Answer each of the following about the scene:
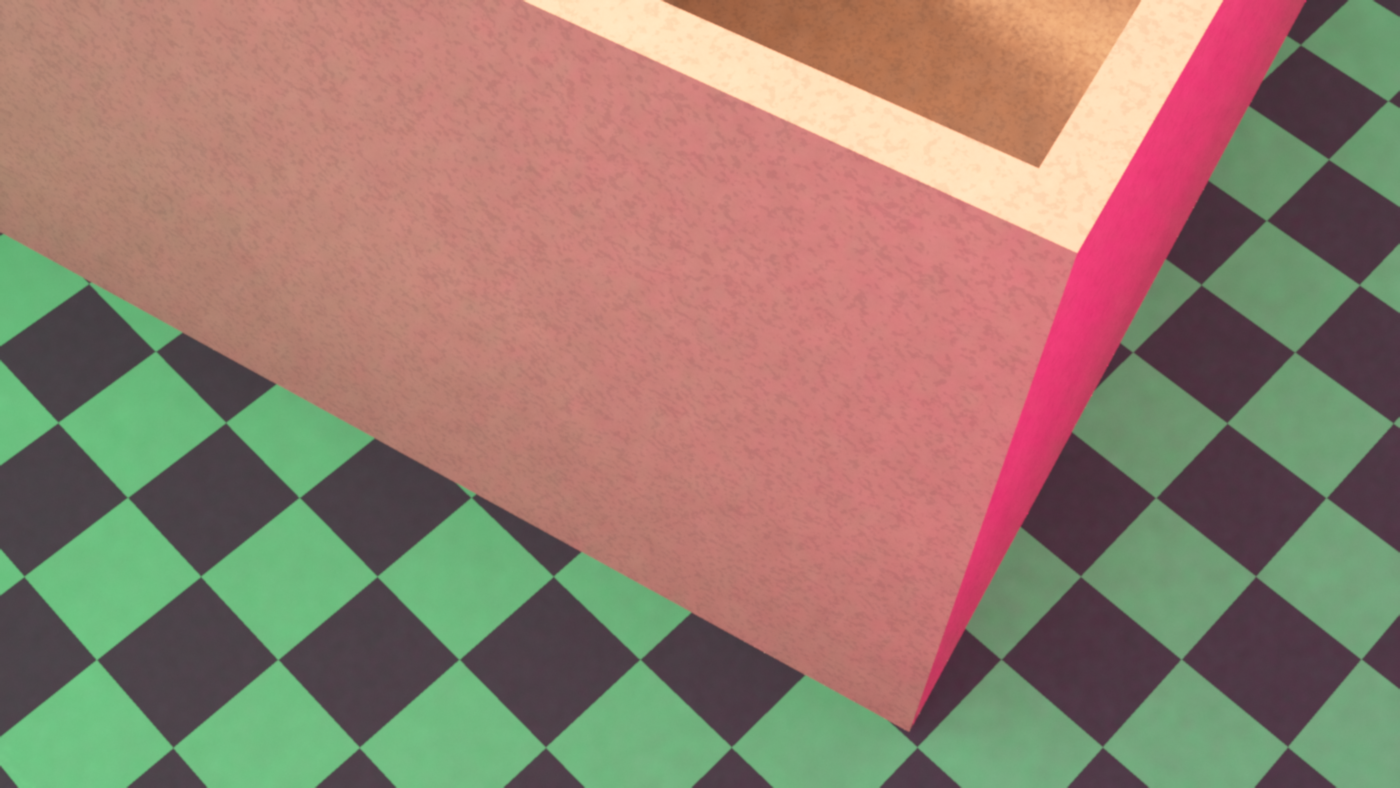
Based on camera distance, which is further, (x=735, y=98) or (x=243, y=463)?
(x=243, y=463)

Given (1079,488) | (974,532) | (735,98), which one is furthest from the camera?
(1079,488)

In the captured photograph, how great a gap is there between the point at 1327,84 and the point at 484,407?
0.796 feet

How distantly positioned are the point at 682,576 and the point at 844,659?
1.47 inches

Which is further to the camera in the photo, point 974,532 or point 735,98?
point 974,532

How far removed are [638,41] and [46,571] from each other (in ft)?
0.706

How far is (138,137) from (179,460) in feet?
0.284

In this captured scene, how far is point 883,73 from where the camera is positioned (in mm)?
424

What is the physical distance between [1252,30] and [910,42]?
0.143 metres

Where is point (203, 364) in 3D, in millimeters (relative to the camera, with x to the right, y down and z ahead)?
(-115, -7, 382)

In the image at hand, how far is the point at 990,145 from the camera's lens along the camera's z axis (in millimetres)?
412

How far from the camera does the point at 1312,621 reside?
1.155 feet

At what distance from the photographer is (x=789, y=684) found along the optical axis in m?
0.344

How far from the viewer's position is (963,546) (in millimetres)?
264

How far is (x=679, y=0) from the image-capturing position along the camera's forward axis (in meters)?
0.436

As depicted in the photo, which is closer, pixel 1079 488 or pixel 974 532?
pixel 974 532

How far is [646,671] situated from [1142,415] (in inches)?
5.03

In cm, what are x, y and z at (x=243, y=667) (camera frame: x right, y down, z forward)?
(-9.5, 5.7, 34.5)

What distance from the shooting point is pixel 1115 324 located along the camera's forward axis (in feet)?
1.094

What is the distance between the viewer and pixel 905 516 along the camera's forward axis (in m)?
0.266

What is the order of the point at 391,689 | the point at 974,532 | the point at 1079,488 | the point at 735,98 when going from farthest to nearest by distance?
the point at 1079,488
the point at 391,689
the point at 974,532
the point at 735,98

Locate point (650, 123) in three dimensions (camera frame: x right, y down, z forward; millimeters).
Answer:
(-7, -36, 218)

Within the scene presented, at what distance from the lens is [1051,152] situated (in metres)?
0.200
